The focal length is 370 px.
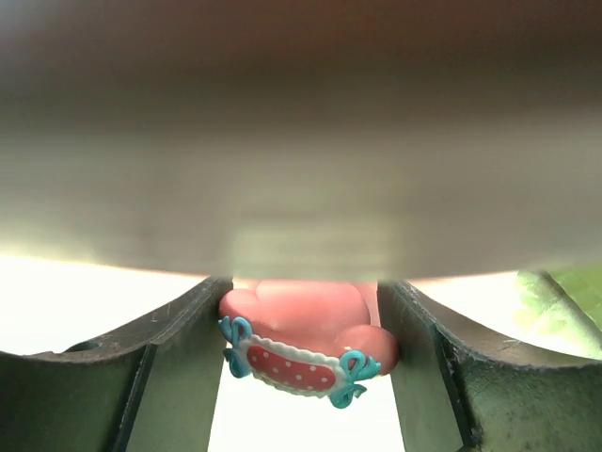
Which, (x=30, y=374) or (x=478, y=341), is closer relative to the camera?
(x=30, y=374)

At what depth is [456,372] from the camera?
0.07 meters

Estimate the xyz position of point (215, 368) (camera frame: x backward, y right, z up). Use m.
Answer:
(-0.119, -0.030, -0.044)

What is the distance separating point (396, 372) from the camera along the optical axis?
116 millimetres

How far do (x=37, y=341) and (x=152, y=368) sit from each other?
1.288 feet

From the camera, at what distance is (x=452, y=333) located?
0.08 m

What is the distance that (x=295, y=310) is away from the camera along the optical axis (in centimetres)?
10.6

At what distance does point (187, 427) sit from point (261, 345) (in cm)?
2.7

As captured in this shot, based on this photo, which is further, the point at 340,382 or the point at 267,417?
the point at 267,417

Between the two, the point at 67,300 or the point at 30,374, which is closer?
the point at 30,374

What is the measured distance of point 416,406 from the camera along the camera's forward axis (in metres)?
0.10

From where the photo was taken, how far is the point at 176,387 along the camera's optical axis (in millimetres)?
84

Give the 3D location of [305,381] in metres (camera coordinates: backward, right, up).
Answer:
(-0.099, -0.001, -0.040)

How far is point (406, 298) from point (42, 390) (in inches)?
3.48

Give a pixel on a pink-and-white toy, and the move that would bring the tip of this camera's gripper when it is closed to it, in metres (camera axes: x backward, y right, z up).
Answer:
(302, 345), offset (0.049, 0.000, -0.013)

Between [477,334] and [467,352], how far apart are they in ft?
0.06

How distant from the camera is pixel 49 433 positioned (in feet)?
0.16

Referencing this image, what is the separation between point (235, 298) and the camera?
0.369ft
